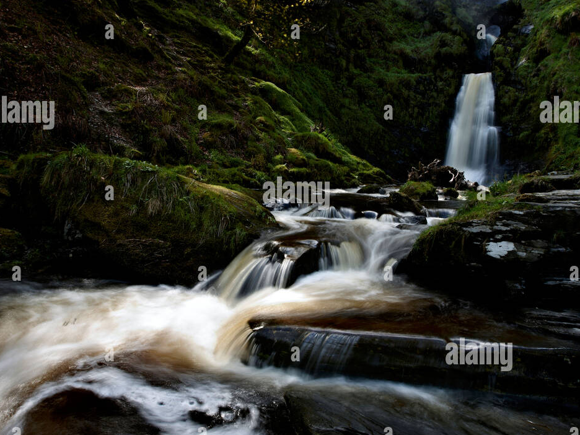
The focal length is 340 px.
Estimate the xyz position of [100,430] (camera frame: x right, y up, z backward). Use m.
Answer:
(-1.48, -1.68, -2.69)

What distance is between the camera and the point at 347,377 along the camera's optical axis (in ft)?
10.7

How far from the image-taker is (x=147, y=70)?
37.9 feet

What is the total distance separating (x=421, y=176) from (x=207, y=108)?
11079 mm

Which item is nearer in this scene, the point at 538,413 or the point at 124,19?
the point at 538,413

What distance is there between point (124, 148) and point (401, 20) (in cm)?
3019

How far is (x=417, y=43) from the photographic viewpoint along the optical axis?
28.4 metres

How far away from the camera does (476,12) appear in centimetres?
3868

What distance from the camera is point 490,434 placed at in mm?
2434

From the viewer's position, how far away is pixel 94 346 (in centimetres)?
411

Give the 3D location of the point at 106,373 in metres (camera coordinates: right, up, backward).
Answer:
(-1.89, -1.61, -3.54)

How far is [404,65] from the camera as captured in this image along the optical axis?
26.5m

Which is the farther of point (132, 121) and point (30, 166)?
point (132, 121)

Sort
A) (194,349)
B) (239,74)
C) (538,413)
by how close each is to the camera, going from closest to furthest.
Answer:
(538,413) < (194,349) < (239,74)

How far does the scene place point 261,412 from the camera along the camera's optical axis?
9.72ft

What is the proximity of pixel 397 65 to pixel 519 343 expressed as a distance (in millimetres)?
27226

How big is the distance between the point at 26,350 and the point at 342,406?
143 inches

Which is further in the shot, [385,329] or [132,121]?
[132,121]

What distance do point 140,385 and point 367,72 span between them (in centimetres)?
2623

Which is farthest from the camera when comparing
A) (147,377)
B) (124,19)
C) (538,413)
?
(124,19)

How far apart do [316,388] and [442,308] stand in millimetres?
2082

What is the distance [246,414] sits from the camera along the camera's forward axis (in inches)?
116

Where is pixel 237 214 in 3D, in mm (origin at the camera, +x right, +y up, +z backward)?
(-1040, 50, -6859)
